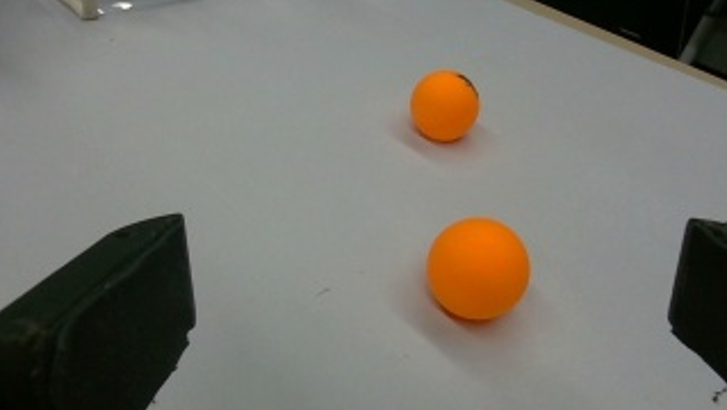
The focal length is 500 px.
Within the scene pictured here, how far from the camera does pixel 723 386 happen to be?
18.6cm

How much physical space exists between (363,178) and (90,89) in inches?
6.65

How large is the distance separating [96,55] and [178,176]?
0.451ft

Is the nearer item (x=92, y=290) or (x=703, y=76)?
(x=92, y=290)

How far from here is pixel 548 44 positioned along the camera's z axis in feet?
1.372

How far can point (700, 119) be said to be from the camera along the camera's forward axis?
347 mm

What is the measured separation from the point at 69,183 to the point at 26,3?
0.703ft

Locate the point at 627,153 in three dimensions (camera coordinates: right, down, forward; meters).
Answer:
(0.166, -0.032, 0.301)

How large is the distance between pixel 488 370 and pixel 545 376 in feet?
0.072

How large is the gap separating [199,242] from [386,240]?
0.081 m

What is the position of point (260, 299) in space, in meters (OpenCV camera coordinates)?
(-0.040, 0.037, 0.195)

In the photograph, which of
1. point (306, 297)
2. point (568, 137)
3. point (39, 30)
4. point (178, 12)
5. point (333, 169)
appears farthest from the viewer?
point (178, 12)

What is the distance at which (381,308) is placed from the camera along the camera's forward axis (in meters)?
0.198

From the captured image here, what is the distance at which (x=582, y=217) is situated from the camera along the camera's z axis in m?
0.252

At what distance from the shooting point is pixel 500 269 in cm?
17.7

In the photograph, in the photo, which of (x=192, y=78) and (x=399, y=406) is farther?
(x=192, y=78)

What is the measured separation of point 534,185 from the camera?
0.267m

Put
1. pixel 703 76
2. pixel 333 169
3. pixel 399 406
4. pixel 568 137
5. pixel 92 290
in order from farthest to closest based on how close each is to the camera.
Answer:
1. pixel 703 76
2. pixel 568 137
3. pixel 333 169
4. pixel 399 406
5. pixel 92 290

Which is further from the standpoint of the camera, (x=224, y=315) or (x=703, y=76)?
(x=703, y=76)

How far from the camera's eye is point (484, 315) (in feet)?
0.602

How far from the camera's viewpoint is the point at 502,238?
0.183m

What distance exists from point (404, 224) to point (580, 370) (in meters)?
0.097

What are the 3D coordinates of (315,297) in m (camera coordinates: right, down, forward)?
(-0.019, 0.037, 0.199)
